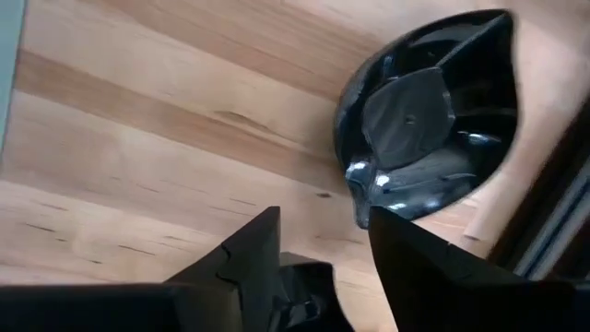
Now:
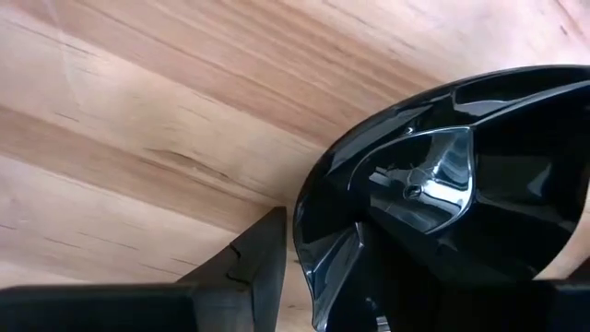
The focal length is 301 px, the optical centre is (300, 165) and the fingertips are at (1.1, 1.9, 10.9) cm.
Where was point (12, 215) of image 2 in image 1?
[118, 168]
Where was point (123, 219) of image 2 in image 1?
[196, 167]
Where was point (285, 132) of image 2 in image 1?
[306, 93]
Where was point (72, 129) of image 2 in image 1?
[167, 101]
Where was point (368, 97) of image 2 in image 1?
[356, 65]
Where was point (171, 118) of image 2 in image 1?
[231, 88]
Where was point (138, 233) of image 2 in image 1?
[207, 179]
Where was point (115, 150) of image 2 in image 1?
[193, 114]
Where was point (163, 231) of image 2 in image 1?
[226, 176]
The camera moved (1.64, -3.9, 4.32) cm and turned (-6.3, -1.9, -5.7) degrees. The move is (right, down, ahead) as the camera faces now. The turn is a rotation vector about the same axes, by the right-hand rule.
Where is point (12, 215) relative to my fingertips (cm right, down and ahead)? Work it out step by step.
In image 1: (118, 168)
Lens distortion: small
Without the rotation = (118, 168) rotated by (6.3, 1.9, 5.7) degrees = (132, 118)
Disparity in x = 132 − 12 = 120 px
Pixels from centre = 132 − 300 = -168 px
Depth = (focal length × move right − pixels from centre × move ahead) / disparity = (301 × 1.64 − (-168) × 4.32) / 120 = (493.64 − (-725.76)) / 120 = 1219.4 / 120 = 10.2 cm
Right of the camera = (x − centre x) × depth / focal length = (12 − 300) × 10.2 / 301 = -9.8 cm
Down from the camera = (y − centre y) × depth / focal length = (215 − 165) × 10.2 / 301 = 1.7 cm
Offset = (right, down, depth) − fingertips = (-9.8, 1.7, 10.2) − (1.1, 1.9, 10.9) = (-10.9, -0.2, -0.7) cm
Between the fingers? no
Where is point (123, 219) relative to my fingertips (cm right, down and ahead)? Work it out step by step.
In image 1: (196, 167)
Lens distortion: small
Without the rotation = (196, 167) rotated by (6.3, 1.9, 5.7) degrees = (208, 124)
Disparity in y = 124 − 219 = -95 px
Pixels from centre = 124 − 165 = -41 px
Depth = (focal length × move down − pixels from centre × move ahead) / disparity = (301 × (-3.9) − (-41) × 4.32) / (-95) = (-1173.9 − (-177.12)) / (-95) = -996.78 / (-95) = 10.5 cm
Right of the camera = (x − centre x) × depth / focal length = (123 − 300) × 10.5 / 301 = -6.2 cm
Down from the camera = (y − centre y) × depth / focal length = (219 − 165) × 10.5 / 301 = 1.9 cm
Offset = (right, down, depth) − fingertips = (-6.2, 1.9, 10.5) − (1.1, 1.9, 10.9) = (-7.3, 0.0, -0.4) cm
Between the fingers? no
